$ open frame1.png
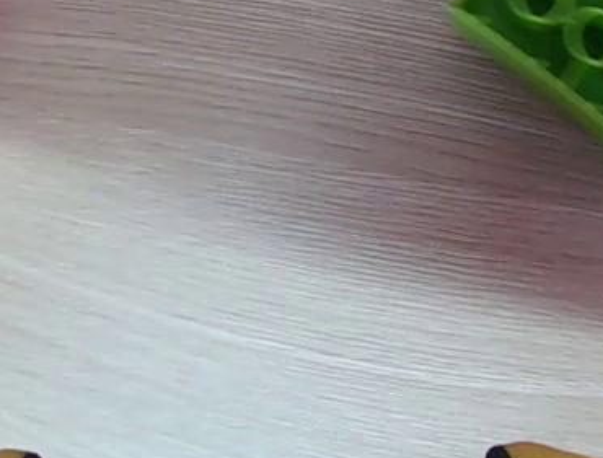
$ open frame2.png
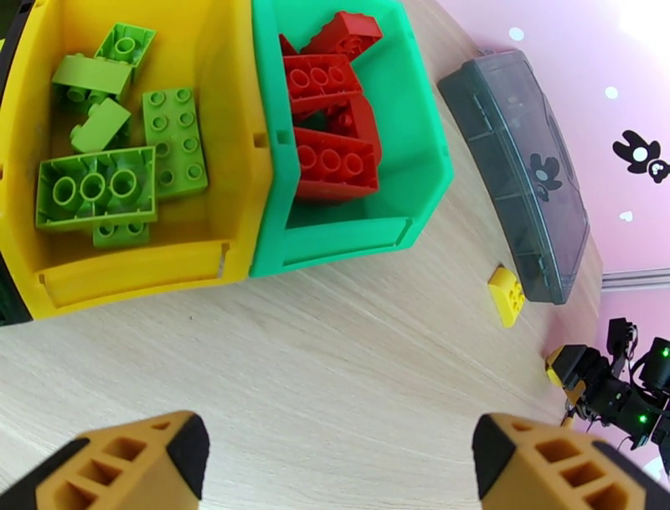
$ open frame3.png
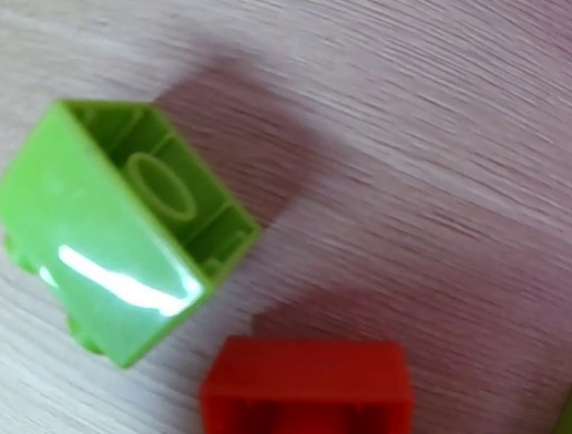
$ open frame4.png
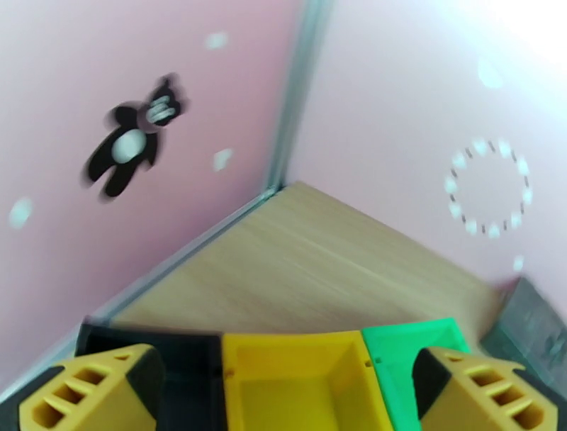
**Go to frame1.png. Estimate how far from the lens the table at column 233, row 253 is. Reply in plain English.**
The depth of the table at column 233, row 253 is 7.1 inches.

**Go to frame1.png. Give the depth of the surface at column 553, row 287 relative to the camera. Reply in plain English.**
The estimated depth of the surface at column 553, row 287 from the camera is 6.4 inches.

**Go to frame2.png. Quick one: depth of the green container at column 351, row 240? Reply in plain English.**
The green container at column 351, row 240 appears at a camera distance of 8.1 inches.

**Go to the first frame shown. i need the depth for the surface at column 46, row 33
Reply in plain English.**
The surface at column 46, row 33 lies at roughly 7.5 inches from the camera.

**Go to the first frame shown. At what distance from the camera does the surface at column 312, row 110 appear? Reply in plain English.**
By my estimate, the surface at column 312, row 110 is 6.8 inches from the camera.

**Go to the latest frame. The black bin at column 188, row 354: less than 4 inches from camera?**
nope

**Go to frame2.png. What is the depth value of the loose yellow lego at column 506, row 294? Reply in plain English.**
The scene depth at the loose yellow lego at column 506, row 294 is 13.5 inches.

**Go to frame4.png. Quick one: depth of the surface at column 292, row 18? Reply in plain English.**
The distance from the camera to the surface at column 292, row 18 is 15.6 inches.

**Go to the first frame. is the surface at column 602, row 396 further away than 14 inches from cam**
nope

